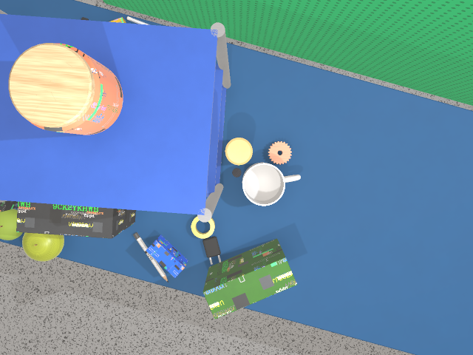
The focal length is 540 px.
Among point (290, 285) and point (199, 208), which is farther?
point (290, 285)

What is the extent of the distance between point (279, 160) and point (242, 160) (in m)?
0.138

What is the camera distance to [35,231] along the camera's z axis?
0.955m

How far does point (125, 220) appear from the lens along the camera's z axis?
3.490 feet

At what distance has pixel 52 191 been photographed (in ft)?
2.134

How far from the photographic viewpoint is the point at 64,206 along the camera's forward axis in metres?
0.953

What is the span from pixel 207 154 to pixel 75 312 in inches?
64.68

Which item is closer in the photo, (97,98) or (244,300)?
(97,98)

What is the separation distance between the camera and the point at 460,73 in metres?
1.620

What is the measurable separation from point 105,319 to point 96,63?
1701 mm

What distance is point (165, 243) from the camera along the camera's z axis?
3.748 ft

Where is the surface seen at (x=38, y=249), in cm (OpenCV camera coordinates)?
(-40.4, 14.7, 110.1)

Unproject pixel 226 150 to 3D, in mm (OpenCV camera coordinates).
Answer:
(-19, -52, 1033)

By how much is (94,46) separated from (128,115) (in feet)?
0.299

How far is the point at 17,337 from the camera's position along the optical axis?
6.841ft

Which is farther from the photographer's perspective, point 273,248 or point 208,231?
point 208,231

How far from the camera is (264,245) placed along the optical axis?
115.9cm
